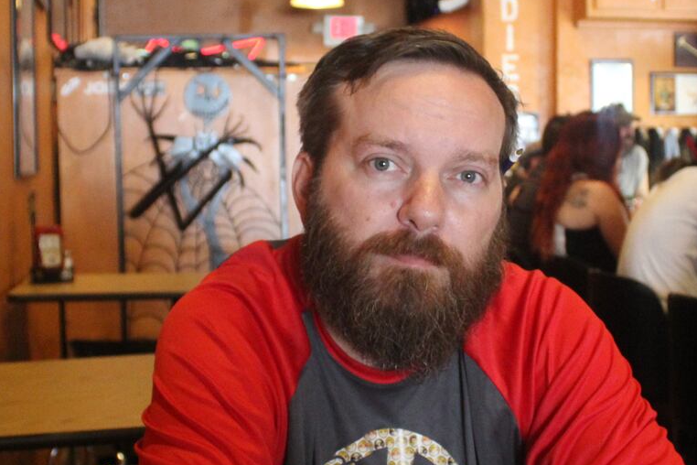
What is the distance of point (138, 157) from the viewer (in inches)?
184

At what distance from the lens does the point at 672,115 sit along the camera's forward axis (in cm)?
674

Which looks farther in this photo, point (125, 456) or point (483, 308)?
point (125, 456)

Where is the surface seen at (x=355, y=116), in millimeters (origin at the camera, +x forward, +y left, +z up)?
(1206, -9, 147)

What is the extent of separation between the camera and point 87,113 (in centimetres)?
460

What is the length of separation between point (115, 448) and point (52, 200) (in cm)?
122

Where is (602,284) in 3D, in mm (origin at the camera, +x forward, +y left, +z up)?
(3229, -868, -176)

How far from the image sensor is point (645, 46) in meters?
6.73

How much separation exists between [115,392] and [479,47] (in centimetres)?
504

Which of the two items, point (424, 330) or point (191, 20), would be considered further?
point (191, 20)

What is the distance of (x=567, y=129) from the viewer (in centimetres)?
388

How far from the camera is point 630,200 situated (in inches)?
239

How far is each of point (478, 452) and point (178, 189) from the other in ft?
12.0

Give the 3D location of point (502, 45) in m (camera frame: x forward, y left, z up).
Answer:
(6.69, -1.09, 1.33)

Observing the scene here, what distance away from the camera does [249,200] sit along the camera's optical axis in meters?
4.77

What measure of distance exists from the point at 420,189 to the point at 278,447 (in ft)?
1.18

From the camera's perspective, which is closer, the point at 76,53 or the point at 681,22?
the point at 76,53

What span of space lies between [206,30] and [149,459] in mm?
7585

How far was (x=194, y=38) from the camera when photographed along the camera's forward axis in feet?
15.6

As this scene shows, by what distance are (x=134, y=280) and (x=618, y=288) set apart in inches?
71.1

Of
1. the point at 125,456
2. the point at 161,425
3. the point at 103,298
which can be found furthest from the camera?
the point at 125,456

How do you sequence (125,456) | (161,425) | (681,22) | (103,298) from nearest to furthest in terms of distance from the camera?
(161,425)
(103,298)
(125,456)
(681,22)

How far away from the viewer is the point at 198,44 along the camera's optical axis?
4991 mm
